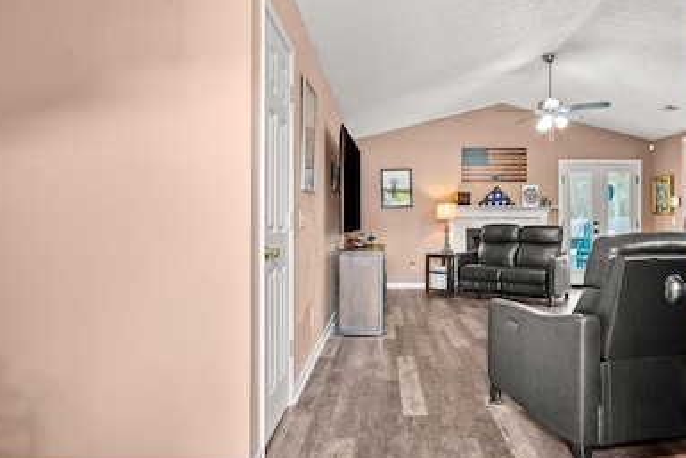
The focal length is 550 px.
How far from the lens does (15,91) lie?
2182 millimetres

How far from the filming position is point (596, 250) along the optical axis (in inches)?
86.9

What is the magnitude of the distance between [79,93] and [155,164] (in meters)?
0.39

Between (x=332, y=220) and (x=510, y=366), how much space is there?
106 inches

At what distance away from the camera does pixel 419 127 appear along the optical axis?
8.48 meters

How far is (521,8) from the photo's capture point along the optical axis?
13.0 ft

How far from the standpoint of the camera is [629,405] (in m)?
2.08

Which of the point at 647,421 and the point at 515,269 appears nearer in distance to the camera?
the point at 647,421

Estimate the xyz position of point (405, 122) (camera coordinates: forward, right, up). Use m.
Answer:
(7.79, 0.90, 1.52)

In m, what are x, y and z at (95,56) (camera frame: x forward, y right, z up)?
(2.15, -0.92, 0.65)

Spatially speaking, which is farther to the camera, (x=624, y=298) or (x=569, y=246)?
(x=569, y=246)

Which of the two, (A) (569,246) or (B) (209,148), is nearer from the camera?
(B) (209,148)

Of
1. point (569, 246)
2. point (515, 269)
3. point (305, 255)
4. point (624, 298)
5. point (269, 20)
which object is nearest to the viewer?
point (624, 298)

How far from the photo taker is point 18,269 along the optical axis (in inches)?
86.4

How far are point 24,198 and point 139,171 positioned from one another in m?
0.45

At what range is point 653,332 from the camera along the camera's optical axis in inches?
81.6

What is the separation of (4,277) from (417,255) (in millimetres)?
6652

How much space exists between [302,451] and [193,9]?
6.02 ft

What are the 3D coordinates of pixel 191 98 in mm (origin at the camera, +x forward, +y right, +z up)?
(2137, -565, 493)

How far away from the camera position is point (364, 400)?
3.03 m

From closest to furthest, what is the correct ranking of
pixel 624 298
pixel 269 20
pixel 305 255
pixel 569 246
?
1. pixel 624 298
2. pixel 269 20
3. pixel 305 255
4. pixel 569 246

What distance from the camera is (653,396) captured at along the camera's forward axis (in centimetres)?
210

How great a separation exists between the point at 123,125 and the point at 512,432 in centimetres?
212
